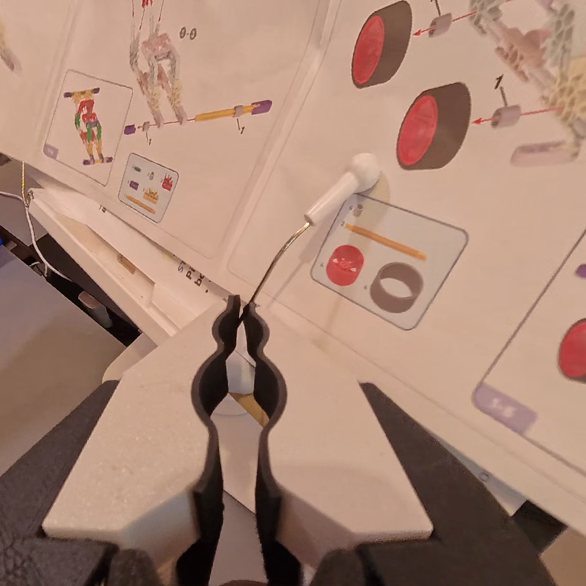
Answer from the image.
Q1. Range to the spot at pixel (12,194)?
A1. I'd say 61.2 centimetres.

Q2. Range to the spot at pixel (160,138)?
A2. I'd say 19.4 centimetres.

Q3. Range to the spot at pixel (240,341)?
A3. I'd say 15.3 centimetres.

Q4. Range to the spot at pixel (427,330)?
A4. I'd say 12.2 centimetres.

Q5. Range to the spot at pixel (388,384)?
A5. I'd say 12.5 centimetres.

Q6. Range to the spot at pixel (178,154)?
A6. I'd say 18.8 centimetres.

